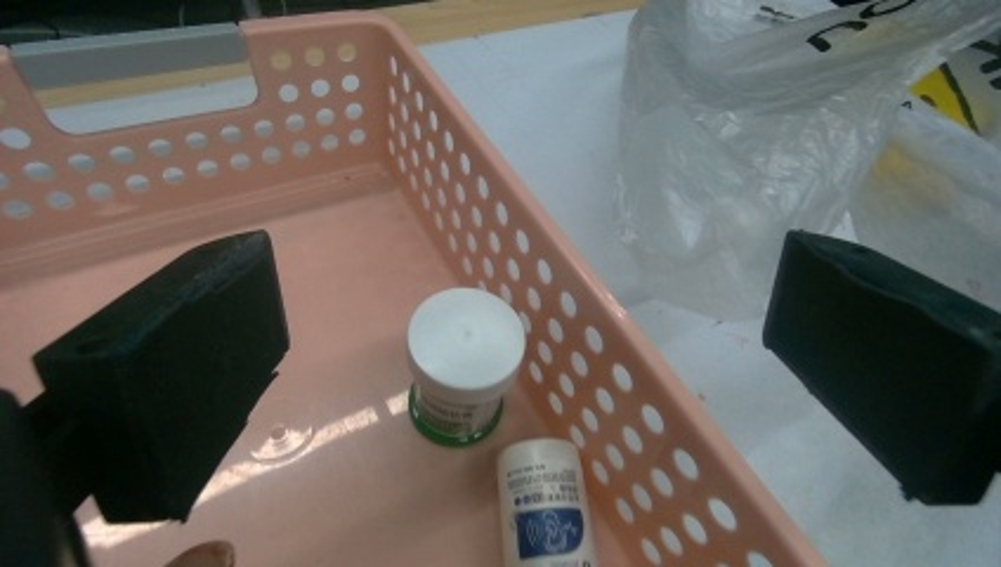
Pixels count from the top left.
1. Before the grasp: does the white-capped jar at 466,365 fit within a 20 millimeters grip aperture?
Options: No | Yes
No
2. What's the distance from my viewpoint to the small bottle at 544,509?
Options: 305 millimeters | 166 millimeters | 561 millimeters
166 millimeters
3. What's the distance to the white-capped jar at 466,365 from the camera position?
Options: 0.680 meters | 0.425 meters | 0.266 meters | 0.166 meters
0.166 meters
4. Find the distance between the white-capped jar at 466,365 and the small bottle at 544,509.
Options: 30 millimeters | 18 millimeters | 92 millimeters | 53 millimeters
53 millimeters
